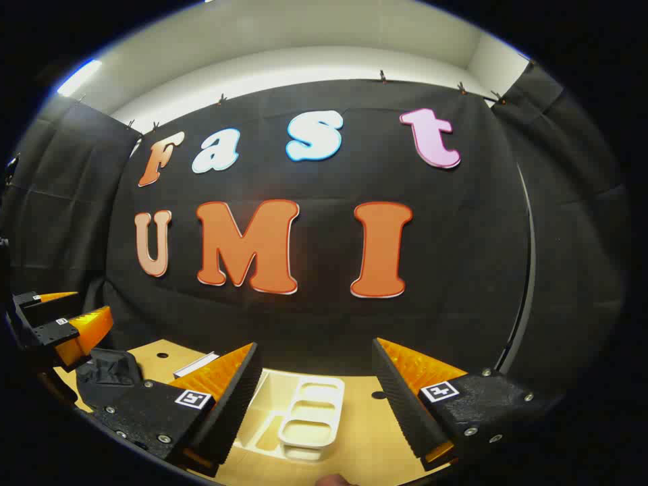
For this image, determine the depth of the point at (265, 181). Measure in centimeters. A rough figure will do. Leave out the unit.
62
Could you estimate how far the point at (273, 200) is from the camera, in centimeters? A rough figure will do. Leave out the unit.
61
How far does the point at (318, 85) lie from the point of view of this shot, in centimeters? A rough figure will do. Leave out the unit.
63
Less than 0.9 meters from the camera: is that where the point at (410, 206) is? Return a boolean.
True
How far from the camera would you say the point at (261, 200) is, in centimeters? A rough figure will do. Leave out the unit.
62
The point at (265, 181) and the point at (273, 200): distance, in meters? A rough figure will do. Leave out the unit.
0.08
